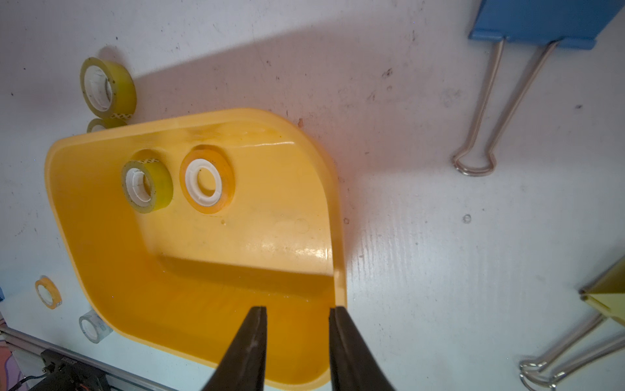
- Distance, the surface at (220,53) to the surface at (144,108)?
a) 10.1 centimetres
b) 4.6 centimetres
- a
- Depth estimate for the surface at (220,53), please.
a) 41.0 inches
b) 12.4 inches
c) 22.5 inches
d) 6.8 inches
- d
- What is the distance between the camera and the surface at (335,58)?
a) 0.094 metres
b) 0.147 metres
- b
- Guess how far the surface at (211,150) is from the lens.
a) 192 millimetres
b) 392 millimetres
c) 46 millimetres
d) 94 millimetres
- a
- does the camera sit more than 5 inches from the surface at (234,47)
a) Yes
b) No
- a
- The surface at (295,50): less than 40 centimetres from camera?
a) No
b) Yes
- b
